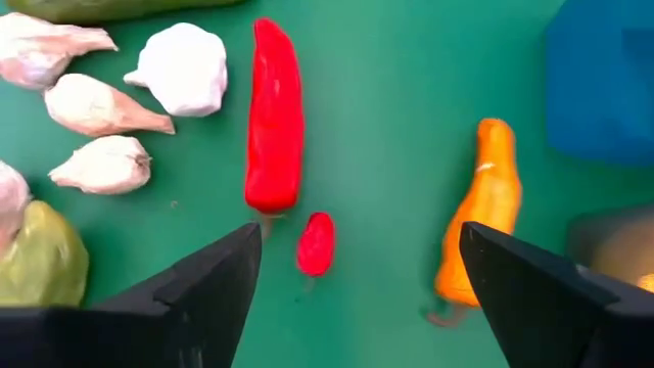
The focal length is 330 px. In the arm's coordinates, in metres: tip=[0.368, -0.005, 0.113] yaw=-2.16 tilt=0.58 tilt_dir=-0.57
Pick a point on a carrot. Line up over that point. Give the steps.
Carrot: pixel (480, 209)
Spot straight below the gripper: (343, 251)
Offset right in the image ≈ 0.083 m
Offset up in the image ≈ 0.024 m
Image right, in the arm's axes = (cos(yaw), sin(yaw)) = (cos(-2.16), sin(-2.16)) = (-0.556, -0.831)
Image up, in the arm's axes = (-sin(yaw), cos(yaw)) = (0.831, -0.556)
Move = offset right × image right + offset up × image up = 0.083 × (-0.556, -0.831) + 0.024 × (0.831, -0.556) = (-0.026, -0.082) m
New position = tip + move = (0.368, -0.005) + (-0.026, -0.082) = (0.342, -0.087) m
Distance to move = √((-0.026)² + (-0.082)²) = 0.086 m
Lined up already (within 0.02 m)? 0.086 ≥ 0.02, so no
